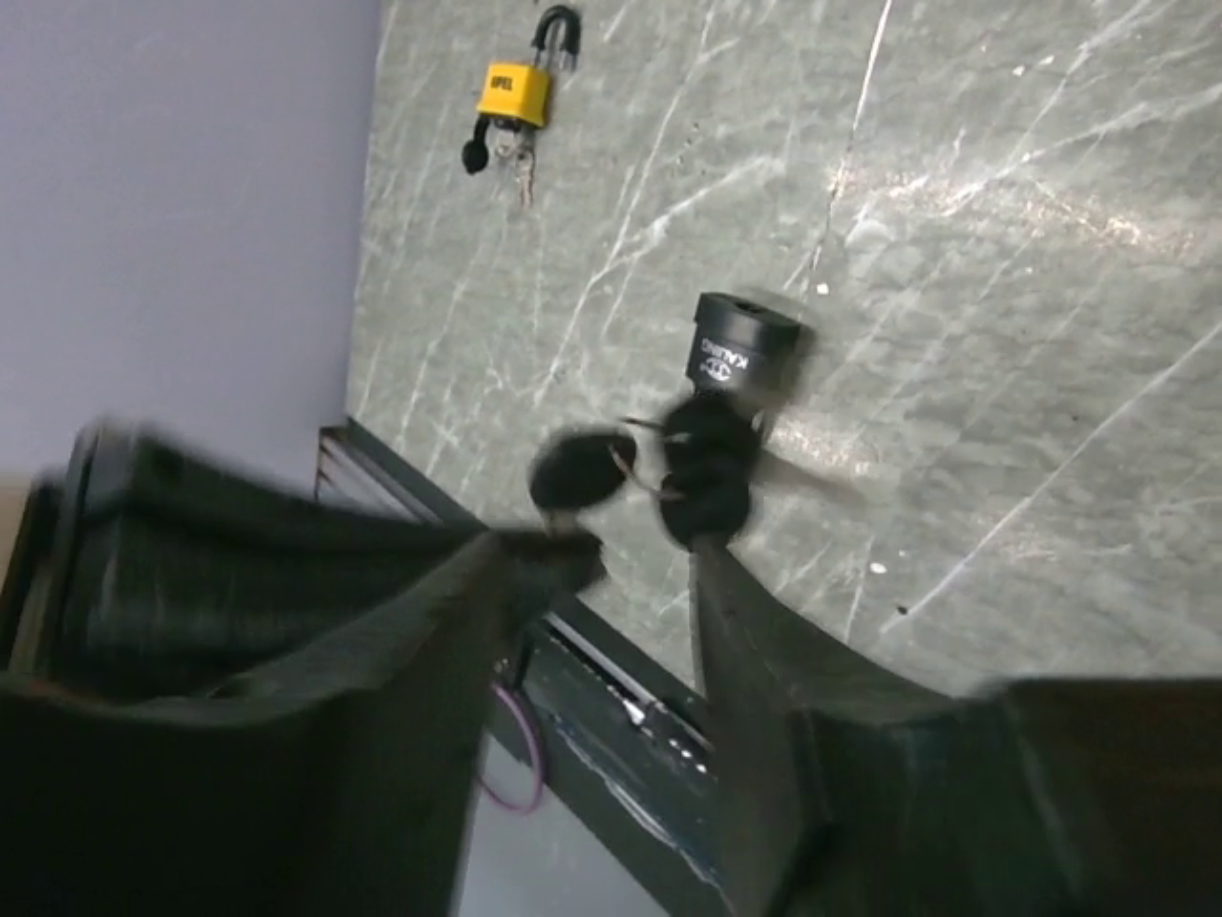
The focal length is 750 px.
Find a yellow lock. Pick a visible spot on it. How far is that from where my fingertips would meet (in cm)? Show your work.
Where the fingertips would meet: pixel (597, 547), depth ≈ 14.9 cm
Yellow lock: pixel (516, 86), depth ≈ 50.1 cm
Forward = object depth − fingertip depth = 50.1 − 14.9 = 35.2 cm
Right of the fingertips ≈ -6.7 cm
Down from the fingertips ≈ -26.5 cm
Straight-line distance = √(forward² + right² + down²) = √(35.2² + (-6.7)² + (-26.5)²) = 44.6 cm
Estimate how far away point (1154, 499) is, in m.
0.29
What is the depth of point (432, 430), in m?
0.67
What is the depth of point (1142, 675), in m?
0.29
